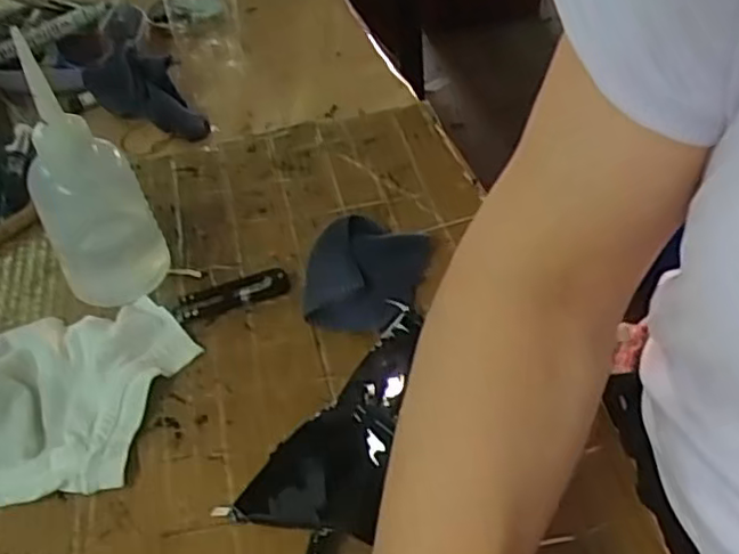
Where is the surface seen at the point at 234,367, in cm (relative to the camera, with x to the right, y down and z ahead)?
(-7.9, 5.3, 43.2)

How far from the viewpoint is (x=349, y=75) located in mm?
650

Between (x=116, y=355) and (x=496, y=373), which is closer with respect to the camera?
(x=496, y=373)

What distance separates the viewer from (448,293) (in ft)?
0.988

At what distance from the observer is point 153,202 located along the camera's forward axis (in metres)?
0.542

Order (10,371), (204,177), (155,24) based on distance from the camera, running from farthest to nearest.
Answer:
(155,24) > (204,177) > (10,371)

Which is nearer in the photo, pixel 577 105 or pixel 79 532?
pixel 577 105

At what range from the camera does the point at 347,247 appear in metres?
0.466

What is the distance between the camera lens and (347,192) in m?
0.528

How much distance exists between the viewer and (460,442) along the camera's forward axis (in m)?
0.271

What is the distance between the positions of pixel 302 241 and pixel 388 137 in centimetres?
12.4

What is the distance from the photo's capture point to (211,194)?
537mm

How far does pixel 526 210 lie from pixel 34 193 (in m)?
0.283

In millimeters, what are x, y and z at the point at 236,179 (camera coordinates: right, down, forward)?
(-98, -72, 543)

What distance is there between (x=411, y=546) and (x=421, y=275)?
22.9 cm

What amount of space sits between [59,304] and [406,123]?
0.932ft

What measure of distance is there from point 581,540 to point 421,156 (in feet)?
0.986

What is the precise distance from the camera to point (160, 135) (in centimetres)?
61.0

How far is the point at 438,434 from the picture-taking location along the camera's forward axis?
275 mm

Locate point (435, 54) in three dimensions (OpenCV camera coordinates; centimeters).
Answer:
(17.5, -59.5, 196.6)

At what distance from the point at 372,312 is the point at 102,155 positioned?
0.182 metres

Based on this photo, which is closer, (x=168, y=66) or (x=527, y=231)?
(x=527, y=231)

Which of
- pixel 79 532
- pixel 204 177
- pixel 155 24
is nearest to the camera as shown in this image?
pixel 79 532
